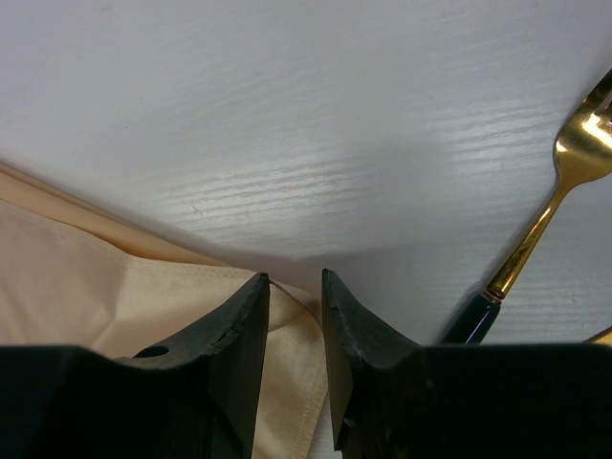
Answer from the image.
Prompt: How far is the spot at pixel x=123, y=252 from me, looking through this camera (inches)?
Response: Around 7.5 inches

Prompt: Of the two, the spot at pixel x=244, y=281 and the spot at pixel x=448, y=124, which one is farther back?
Response: The spot at pixel x=244, y=281

Prompt: From where this photo was taken, how far away is the spot at pixel x=45, y=42 (inches)?
Response: Around 7.4 inches

Prompt: Tell me how far into the scene the spot at pixel x=391, y=195 sits, measured from the camera. Use inches.
Response: Around 6.1 inches

